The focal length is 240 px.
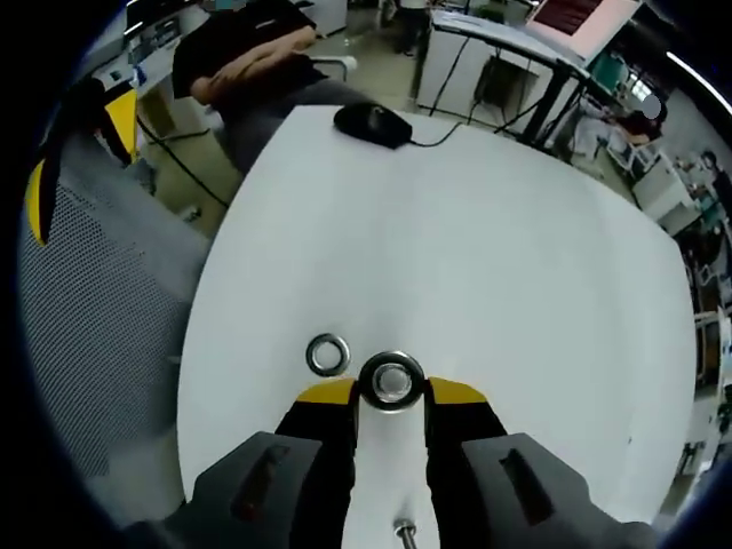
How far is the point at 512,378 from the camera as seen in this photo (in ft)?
0.621

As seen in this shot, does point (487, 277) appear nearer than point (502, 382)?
No

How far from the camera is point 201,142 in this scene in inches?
57.41

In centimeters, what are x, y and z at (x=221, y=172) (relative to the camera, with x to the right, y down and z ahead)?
(-111.0, -70.3, 130.3)

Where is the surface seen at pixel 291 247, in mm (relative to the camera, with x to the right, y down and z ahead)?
(-88, -25, 224)

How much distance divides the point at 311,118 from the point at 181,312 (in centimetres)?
32.1

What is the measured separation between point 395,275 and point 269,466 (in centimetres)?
18.8

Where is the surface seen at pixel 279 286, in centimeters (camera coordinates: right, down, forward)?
(-9.3, 1.2, 20.8)

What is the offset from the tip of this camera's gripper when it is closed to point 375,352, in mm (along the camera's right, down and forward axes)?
(-16, 10, 66)

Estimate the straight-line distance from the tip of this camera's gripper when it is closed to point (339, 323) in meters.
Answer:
0.088

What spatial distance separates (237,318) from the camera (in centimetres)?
19.4

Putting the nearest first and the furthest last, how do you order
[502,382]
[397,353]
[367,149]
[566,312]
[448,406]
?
1. [448,406]
2. [397,353]
3. [502,382]
4. [566,312]
5. [367,149]

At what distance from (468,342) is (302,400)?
161 mm

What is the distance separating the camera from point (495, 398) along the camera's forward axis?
0.182 m

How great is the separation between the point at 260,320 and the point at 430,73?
1.921 meters

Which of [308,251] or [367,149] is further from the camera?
[367,149]

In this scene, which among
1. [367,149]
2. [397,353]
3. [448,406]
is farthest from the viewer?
[367,149]

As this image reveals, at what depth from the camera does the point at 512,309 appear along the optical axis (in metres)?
0.215

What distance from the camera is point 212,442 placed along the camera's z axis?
0.145m

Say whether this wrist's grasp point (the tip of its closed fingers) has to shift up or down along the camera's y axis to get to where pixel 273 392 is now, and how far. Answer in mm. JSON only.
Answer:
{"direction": "down", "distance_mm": 46}

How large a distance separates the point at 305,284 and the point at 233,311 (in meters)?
0.077

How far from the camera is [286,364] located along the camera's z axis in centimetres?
18.4

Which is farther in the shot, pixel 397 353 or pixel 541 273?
pixel 541 273

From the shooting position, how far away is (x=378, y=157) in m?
0.277

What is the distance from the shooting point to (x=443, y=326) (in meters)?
0.205

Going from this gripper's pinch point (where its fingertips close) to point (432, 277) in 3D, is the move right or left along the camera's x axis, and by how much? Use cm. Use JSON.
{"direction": "right", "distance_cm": 3.6}

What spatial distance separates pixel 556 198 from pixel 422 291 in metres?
0.270
